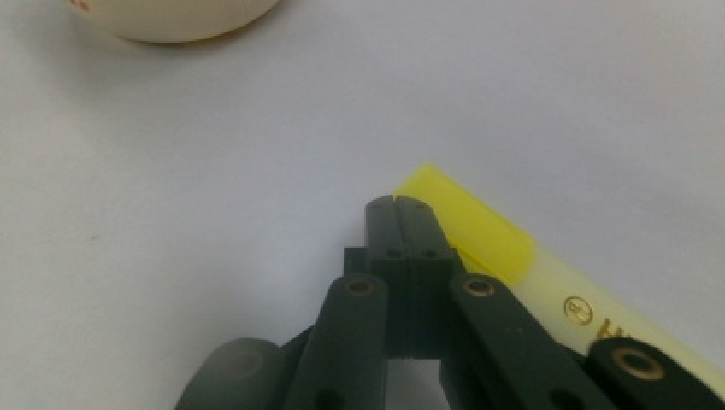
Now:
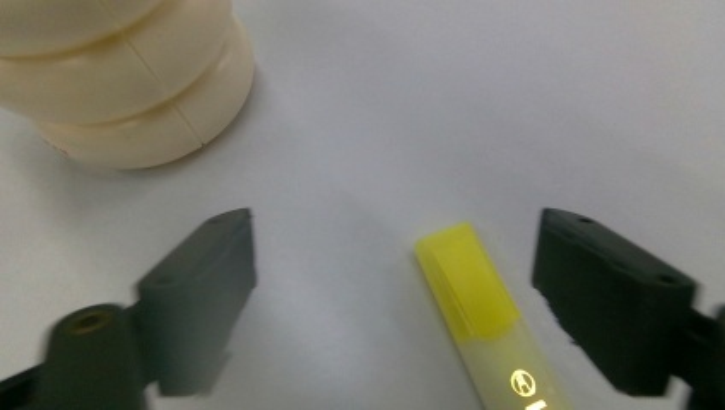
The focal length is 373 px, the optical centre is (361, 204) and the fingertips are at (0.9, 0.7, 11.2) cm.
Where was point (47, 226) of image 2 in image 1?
[54, 98]
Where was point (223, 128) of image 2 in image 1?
[270, 5]
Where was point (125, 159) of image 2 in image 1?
[160, 23]
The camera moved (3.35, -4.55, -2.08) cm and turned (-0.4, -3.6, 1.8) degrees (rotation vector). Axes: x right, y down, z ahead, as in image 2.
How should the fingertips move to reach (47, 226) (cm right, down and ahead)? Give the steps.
In image 1: (54, 98)
Lens distortion: small
Without the rotation = (54, 98) rotated by (0.4, 3.6, -1.8) degrees = (88, 109)
Parallax in y = 109 - 226 = -117 px
Pixels from centre = 109 - 204 = -95 px
Depth = (focal length * move down - pixels from centre * move ahead) / parallax = (373 * (-4.55) - (-95) * (-2.08)) / (-117) = (-1697.15 - 197.6) / (-117) = -1894.75 / (-117) = 16.2 cm
Right of the camera: about -13.8 cm
Down from the camera: about 1.0 cm
Offset = (right, down, depth) - fingertips = (-13.8, 1.0, 16.2) - (0.9, 0.7, 11.2) = (-14.7, 0.3, 5.0) cm
Would the fingertips close on that exact spot? no
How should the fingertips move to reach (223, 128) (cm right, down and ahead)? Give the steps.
In image 1: (270, 5)
Lens distortion: small
Without the rotation = (270, 5) rotated by (0.4, 3.6, -1.8) degrees = (288, 7)
Parallax in y = 7 - 128 = -121 px
Pixels from centre = 7 - 204 = -197 px
Depth = (focal length * move down - pixels from centre * move ahead) / parallax = (373 * (-4.55) - (-197) * (-2.08)) / (-121) = (-1697.15 - 409.76) / (-121) = -2106.91 / (-121) = 17.4 cm
Right of the camera = (x - centre x) * depth / focal length = (223 - 361) * 17.4 / 373 = -6.4 cm
Down from the camera = (y - centre y) * depth / focal length = (128 - 204) * 17.4 / 373 = -3.5 cm
Offset = (right, down, depth) - fingertips = (-6.4, -3.5, 17.4) - (0.9, 0.7, 11.2) = (-7.3, -4.2, 6.2) cm
Would the fingertips close on that exact spot? no
